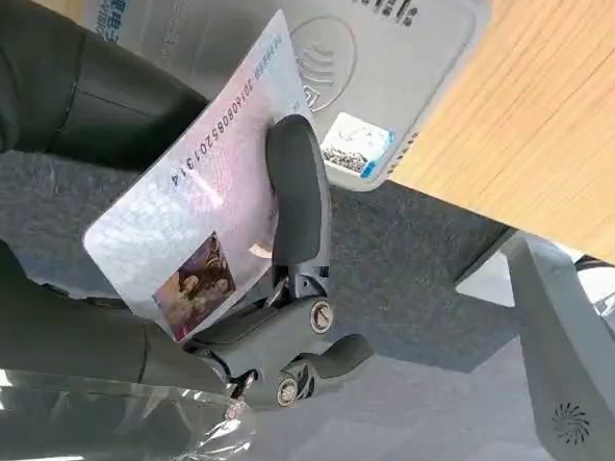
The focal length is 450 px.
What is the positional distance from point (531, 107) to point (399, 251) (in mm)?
1192

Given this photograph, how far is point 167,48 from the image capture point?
153 mm

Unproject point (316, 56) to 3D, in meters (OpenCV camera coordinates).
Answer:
(0.003, -0.059, 0.152)

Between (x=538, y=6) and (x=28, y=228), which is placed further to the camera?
(x=28, y=228)

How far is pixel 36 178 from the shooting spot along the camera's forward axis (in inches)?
41.03

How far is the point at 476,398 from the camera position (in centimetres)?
214.0

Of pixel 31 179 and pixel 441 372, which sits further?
pixel 441 372

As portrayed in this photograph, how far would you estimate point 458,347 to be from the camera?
1812 mm

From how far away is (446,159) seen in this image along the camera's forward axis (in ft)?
0.734

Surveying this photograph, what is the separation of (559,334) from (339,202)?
0.652 meters

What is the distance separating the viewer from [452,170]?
0.229 metres

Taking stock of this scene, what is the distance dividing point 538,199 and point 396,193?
990mm

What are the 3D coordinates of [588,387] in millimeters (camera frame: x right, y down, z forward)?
(647, 363, 1062)

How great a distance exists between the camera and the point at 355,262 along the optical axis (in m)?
1.389

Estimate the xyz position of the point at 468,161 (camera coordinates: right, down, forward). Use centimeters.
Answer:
(8.0, -3.4, 22.7)

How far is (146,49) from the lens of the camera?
154 millimetres

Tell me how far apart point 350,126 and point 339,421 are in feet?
7.071

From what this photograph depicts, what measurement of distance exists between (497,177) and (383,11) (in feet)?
0.412

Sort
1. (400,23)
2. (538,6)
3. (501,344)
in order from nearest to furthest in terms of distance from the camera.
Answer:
1. (400,23)
2. (538,6)
3. (501,344)

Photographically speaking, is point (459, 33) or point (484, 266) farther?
point (484, 266)

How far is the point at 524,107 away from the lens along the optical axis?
0.210 m

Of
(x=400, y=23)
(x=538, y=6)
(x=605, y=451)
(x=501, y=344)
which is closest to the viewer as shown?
(x=400, y=23)

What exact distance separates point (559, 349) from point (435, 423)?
1299 millimetres
